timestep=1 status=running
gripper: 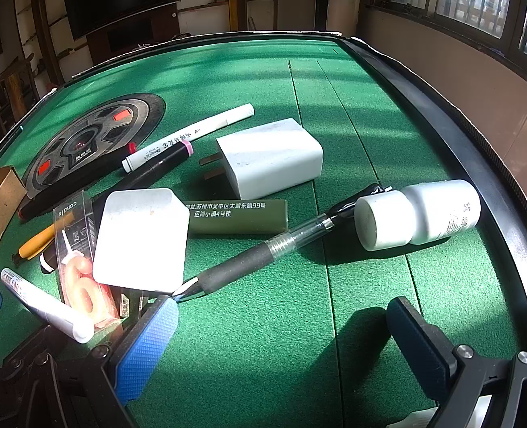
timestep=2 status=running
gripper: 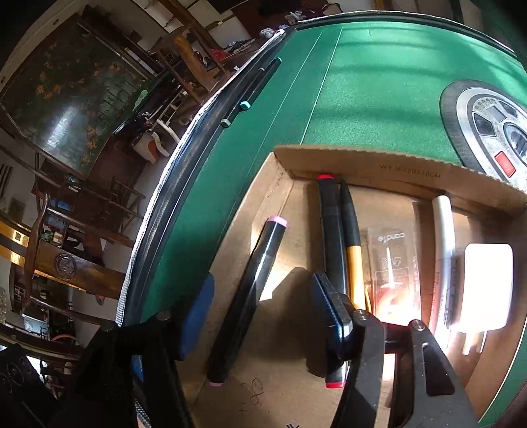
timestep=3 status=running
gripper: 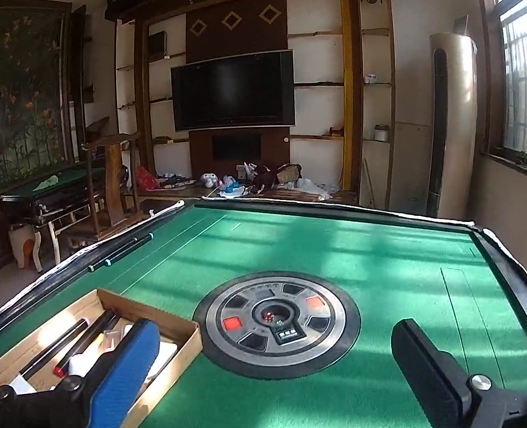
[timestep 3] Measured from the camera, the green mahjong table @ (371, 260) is 0.52 meters away.
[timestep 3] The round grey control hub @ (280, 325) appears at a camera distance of 0.36 meters.
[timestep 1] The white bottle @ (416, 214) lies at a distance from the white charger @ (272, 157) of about 0.09 meters.
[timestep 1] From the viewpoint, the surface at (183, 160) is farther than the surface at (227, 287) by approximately 0.06 meters.
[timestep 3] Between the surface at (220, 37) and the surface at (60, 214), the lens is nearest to the surface at (60, 214).
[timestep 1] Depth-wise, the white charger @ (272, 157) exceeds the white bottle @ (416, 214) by 0.03 meters.
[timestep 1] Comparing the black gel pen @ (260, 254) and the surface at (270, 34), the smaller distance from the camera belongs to the black gel pen @ (260, 254).
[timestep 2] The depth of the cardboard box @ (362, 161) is 0.12 meters.
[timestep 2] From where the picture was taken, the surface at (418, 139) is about 0.13 meters away.
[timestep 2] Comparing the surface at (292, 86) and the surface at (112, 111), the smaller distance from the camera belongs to the surface at (292, 86).
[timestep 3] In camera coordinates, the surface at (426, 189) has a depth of 2.08 meters.
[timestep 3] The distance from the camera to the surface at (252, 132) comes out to 2.65 meters.
